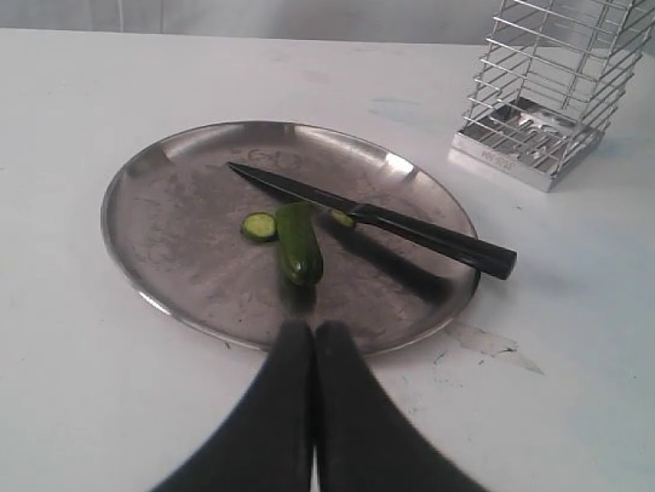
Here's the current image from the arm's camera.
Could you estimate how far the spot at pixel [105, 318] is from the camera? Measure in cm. 33.4
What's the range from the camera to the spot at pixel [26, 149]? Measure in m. 0.456
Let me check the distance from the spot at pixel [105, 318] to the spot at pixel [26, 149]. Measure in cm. 20.1
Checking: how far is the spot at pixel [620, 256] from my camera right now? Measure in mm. 478
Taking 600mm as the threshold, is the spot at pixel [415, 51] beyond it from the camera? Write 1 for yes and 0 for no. 1
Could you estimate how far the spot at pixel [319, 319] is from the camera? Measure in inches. 14.0
